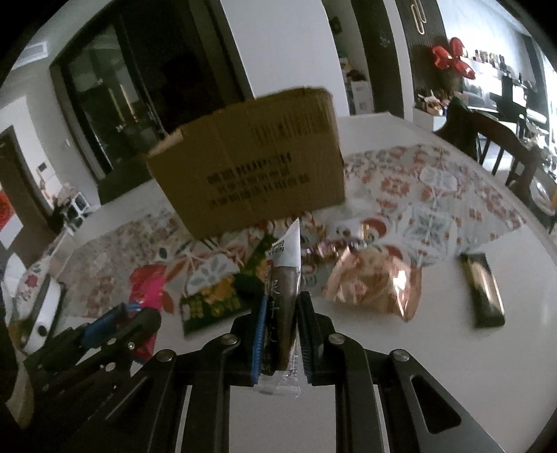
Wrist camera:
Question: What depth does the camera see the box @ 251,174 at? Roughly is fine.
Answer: Approximately 0.24 m

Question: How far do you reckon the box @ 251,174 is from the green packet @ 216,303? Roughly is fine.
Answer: Approximately 0.15 m

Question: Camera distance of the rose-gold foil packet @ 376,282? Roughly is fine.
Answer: Approximately 0.16 m

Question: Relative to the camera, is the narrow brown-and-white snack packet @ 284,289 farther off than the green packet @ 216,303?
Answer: No

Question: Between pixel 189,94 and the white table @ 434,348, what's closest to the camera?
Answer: The white table @ 434,348

